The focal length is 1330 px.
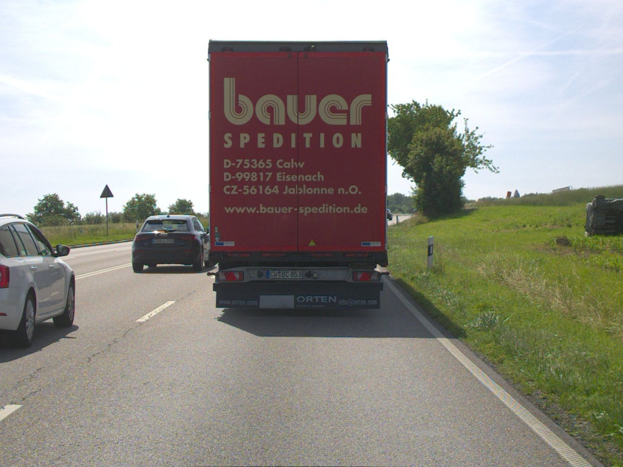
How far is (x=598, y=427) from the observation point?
9651mm

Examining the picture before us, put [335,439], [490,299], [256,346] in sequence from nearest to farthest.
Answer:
[335,439] → [256,346] → [490,299]

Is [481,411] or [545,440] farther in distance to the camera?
[481,411]

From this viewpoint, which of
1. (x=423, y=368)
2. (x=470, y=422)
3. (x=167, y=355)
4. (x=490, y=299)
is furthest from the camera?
(x=490, y=299)

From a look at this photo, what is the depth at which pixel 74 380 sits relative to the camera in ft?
39.3

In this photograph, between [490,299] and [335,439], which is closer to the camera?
[335,439]

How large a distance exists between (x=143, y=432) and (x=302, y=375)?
323 centimetres

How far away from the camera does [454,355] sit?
1425 centimetres

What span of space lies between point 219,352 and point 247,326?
323 centimetres

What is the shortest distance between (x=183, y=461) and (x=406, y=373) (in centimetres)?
480

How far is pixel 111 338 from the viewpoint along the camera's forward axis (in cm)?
1571

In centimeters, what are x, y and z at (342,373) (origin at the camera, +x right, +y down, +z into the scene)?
(29, 131, 1259)

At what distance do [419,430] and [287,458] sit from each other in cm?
140

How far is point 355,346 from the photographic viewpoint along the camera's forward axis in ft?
49.6

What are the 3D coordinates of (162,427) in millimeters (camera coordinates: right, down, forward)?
(-1058, 1361, 9430)

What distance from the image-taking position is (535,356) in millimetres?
12835

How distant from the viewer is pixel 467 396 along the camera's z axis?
11034mm

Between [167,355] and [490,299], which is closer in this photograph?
[167,355]

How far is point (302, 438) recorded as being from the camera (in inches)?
352

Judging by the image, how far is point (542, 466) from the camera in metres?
8.02

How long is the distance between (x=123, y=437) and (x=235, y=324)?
873 cm

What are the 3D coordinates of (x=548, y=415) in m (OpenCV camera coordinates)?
(1.80, 1.37, 10.17)

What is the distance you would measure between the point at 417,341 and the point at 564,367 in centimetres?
389
